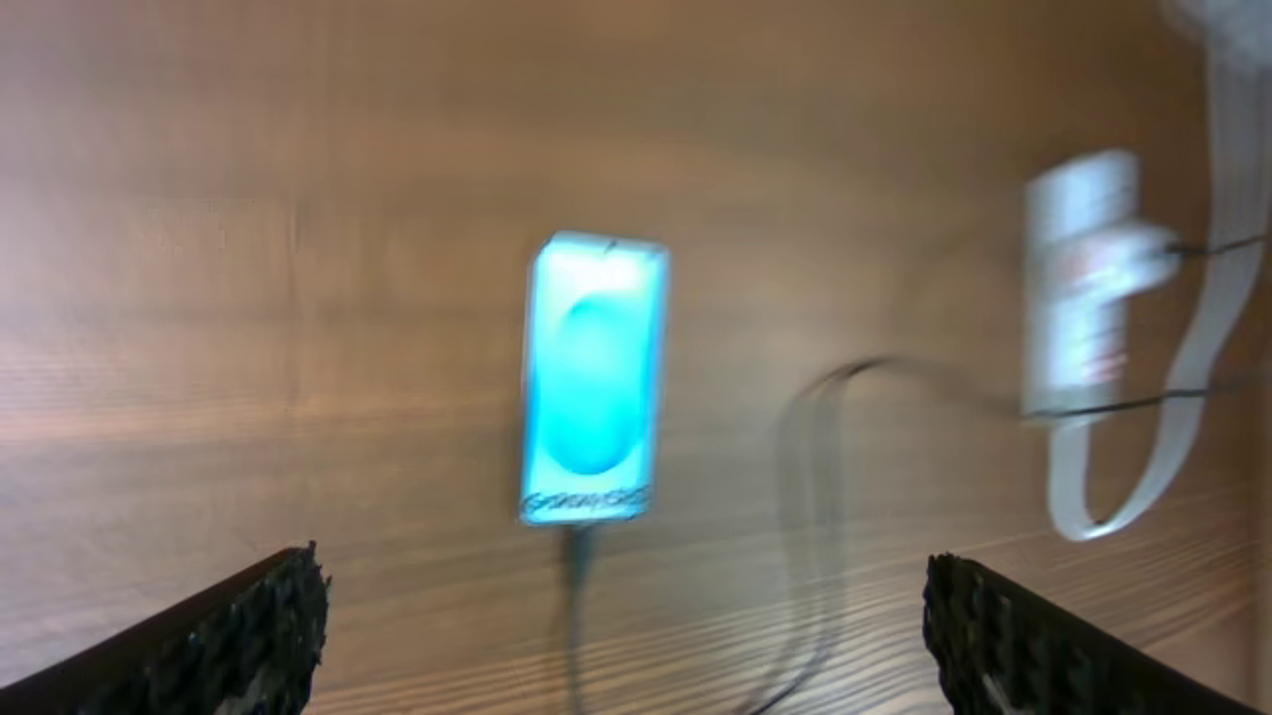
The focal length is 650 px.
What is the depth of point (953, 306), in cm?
46.5
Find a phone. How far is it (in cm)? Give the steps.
Location: (599, 275)
Edge pixels: (579, 523), (602, 236)
Size in pixels = sqrt((602 - 579)^2 + (523 - 236)^2) = 288 px
Actual size ≈ 15.1 cm
Depth = focal length * actual size / size in pixels = 650 * 15.1 / 288 = 34.1 cm
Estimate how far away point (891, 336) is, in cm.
44.0
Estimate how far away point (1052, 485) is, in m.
0.530
